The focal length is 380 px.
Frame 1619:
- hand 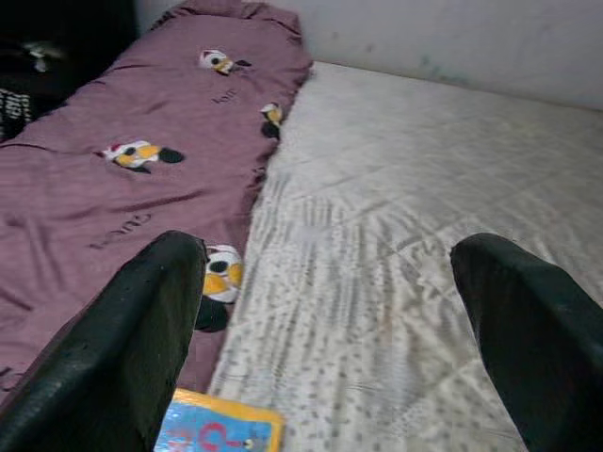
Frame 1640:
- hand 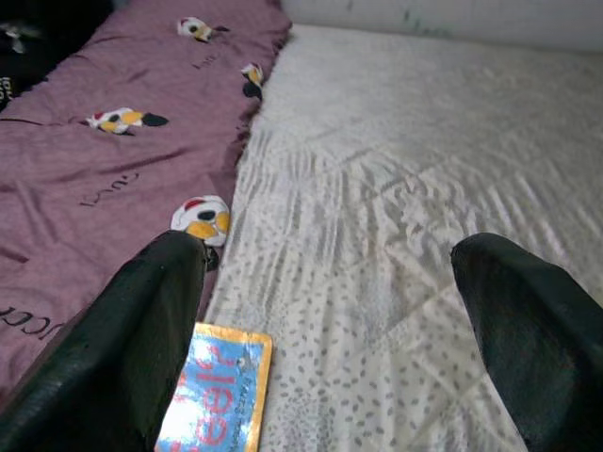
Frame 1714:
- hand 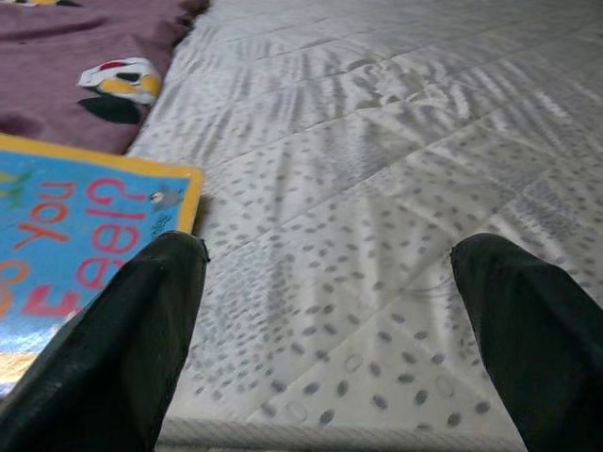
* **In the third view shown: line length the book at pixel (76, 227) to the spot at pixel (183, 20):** 491 mm.
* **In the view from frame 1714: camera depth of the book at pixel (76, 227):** 242 mm.
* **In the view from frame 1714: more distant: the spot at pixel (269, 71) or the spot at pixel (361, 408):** The spot at pixel (269, 71).
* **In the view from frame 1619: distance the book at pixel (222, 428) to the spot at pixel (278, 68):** 928 mm.
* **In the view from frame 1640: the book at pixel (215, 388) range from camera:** 369 mm.
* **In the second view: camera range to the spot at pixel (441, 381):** 407 mm.
